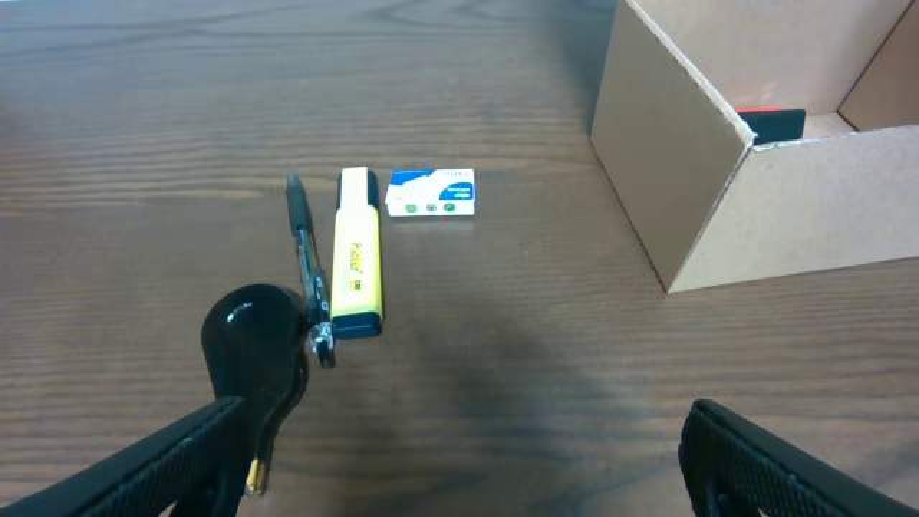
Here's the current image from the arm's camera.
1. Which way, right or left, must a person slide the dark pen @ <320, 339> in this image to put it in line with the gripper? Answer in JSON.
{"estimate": "right"}
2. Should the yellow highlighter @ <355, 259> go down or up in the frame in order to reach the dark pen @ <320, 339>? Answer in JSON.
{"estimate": "down"}
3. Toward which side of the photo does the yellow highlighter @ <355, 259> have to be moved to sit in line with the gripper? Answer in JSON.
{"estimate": "right"}
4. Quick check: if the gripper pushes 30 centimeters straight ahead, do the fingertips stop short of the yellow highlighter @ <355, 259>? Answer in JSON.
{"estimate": false}
